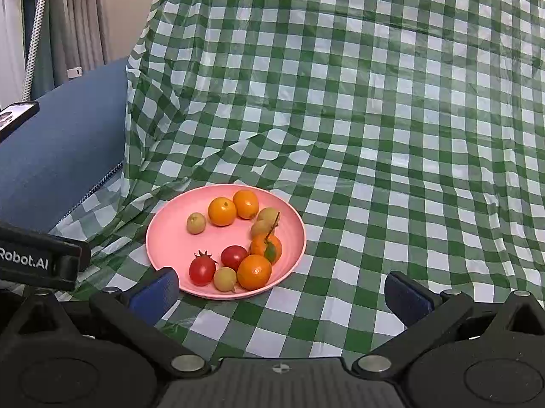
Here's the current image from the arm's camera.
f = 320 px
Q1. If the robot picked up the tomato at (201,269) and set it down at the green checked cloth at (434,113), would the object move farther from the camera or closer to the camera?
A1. Farther.

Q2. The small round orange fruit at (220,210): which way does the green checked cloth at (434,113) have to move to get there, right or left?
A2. Left.

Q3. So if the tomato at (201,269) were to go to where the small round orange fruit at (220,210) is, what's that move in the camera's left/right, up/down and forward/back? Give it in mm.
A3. 8 mm to the right, 62 mm up, 75 mm forward.

